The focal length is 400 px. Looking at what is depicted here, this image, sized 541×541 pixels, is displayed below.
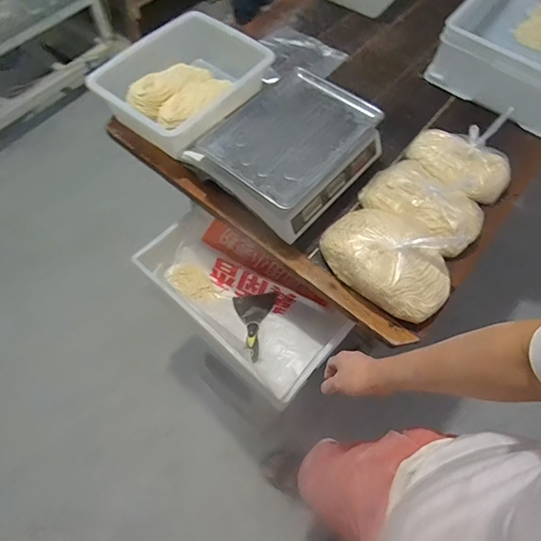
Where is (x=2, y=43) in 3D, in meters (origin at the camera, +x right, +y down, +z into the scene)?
(-1.201, -1.019, 1.781)

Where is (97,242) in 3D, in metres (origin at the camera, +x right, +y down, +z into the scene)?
(-0.986, -0.160, 2.265)

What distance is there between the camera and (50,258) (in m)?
2.11

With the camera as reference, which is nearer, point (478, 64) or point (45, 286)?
point (478, 64)

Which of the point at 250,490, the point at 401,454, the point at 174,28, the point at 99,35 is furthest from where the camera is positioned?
the point at 99,35

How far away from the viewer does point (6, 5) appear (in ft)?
5.58

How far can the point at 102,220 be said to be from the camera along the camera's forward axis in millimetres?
2287

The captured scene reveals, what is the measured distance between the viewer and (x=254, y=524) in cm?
125.6

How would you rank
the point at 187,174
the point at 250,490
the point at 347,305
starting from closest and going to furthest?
the point at 347,305, the point at 187,174, the point at 250,490

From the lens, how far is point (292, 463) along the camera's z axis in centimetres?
127.7

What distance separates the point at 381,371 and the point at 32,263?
78.68 inches

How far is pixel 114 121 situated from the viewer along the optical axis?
1.00m

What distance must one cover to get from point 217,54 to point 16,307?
153.3 centimetres

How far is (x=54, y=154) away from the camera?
84.96 inches

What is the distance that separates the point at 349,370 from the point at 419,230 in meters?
0.32

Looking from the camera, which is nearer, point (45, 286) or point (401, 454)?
point (401, 454)

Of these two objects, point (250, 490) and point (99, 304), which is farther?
point (99, 304)

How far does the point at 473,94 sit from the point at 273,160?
65.0 cm

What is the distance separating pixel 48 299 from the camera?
2.02 metres

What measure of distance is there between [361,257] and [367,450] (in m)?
0.33

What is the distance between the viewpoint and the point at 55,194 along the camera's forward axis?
2164 millimetres

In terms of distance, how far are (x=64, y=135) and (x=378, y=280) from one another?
2.10 m

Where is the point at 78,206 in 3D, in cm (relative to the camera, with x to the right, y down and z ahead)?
(-107.8, -36.0, 223.1)
